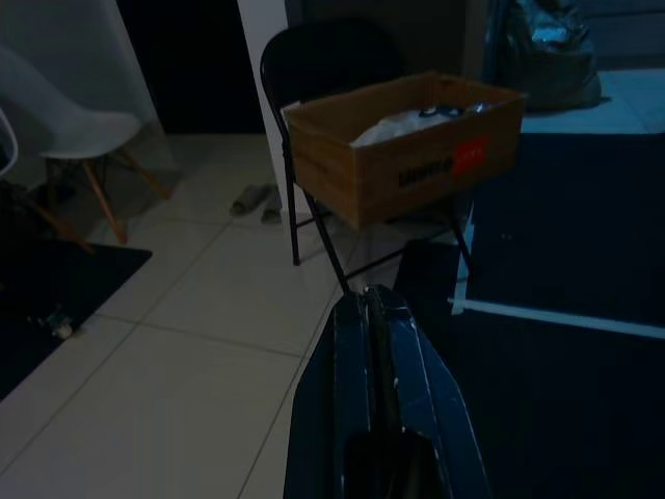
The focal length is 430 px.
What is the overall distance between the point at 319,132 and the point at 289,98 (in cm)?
27.1

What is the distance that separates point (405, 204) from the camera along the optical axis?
0.883 m

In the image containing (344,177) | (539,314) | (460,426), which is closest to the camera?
(460,426)

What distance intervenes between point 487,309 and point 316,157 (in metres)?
0.620

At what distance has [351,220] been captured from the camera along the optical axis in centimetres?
86.7

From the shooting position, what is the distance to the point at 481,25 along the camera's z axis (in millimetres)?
1110

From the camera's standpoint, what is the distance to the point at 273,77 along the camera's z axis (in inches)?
40.75

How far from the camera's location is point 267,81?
3.354 ft

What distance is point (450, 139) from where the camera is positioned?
0.851 meters

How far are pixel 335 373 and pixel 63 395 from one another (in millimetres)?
1314

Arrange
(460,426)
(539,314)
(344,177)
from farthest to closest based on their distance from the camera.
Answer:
(539,314) > (344,177) > (460,426)

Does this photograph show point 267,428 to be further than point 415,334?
Yes

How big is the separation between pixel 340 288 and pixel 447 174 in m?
0.542

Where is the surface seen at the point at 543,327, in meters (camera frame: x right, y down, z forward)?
(0.521, 0.200, 1.064)

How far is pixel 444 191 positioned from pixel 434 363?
0.881 metres

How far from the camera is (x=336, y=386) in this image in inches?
2.82

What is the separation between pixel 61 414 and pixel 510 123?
1276mm

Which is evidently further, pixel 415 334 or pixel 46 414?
pixel 46 414

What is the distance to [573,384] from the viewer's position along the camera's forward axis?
3.059ft

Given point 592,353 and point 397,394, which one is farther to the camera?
point 592,353

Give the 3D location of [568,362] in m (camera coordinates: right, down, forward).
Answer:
(0.536, 0.263, 0.977)

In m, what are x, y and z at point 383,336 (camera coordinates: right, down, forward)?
(0.009, 0.016, 0.077)

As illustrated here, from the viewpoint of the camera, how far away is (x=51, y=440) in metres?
1.015
